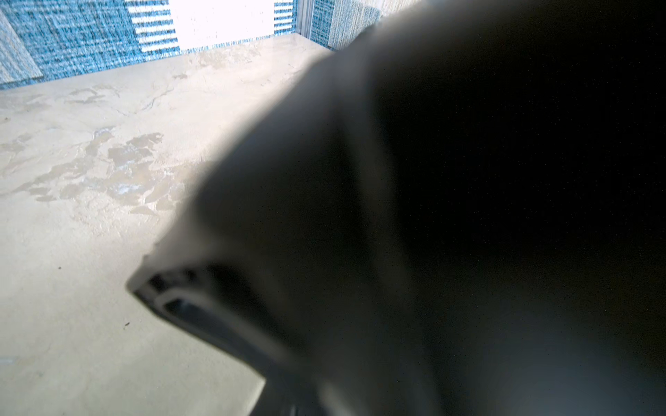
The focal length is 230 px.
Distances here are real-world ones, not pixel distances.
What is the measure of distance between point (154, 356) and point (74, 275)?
92mm

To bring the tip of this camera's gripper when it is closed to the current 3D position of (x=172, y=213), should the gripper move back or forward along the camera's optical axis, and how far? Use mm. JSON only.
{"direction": "forward", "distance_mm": 134}

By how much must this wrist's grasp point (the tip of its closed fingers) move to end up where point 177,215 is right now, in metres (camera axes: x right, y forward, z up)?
(-0.138, 0.134, 0.038)

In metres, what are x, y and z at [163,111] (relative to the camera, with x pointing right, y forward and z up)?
(-0.215, 0.322, 0.115)

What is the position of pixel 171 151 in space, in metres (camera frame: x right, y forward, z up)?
(-0.177, 0.279, 0.055)

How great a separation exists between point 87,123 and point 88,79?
0.351 feet

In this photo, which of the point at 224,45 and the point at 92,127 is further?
the point at 224,45

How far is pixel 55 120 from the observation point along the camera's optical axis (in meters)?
0.279

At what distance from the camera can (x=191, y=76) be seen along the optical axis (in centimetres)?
39.4

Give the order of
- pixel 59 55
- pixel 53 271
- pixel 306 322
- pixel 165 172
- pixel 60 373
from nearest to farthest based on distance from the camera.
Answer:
pixel 306 322
pixel 60 373
pixel 53 271
pixel 165 172
pixel 59 55

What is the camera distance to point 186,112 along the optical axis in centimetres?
33.0

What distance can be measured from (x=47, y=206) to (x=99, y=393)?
0.554ft

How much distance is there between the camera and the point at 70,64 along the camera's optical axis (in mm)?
357

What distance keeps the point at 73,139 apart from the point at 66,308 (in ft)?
0.639

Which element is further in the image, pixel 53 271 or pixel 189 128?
pixel 189 128

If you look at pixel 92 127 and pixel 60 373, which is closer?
pixel 60 373

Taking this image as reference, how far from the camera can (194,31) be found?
0.469 m

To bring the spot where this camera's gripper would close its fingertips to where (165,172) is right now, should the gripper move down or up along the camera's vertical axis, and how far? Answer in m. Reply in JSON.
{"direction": "up", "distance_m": 0.080}

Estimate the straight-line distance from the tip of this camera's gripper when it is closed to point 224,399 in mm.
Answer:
110

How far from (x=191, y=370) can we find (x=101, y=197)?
18.1 centimetres

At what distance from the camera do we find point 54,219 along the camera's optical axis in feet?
0.673

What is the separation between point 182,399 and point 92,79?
42.1 cm

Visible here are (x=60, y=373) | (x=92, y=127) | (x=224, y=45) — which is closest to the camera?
(x=60, y=373)

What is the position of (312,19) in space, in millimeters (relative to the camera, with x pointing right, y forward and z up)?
(-21, 659, 478)

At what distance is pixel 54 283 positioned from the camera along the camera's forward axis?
175 mm

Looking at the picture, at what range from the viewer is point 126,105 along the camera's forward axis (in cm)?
31.7

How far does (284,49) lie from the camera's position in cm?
53.5
